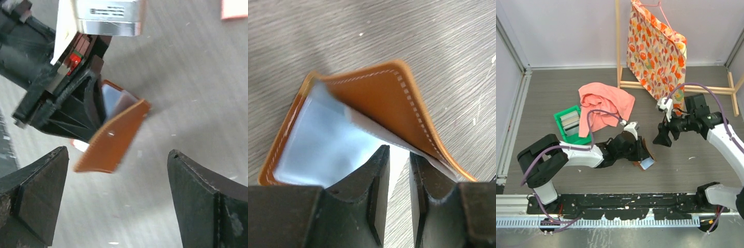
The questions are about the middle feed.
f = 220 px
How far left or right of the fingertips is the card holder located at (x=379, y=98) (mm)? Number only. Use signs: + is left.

+8

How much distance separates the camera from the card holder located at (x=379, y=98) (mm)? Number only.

104

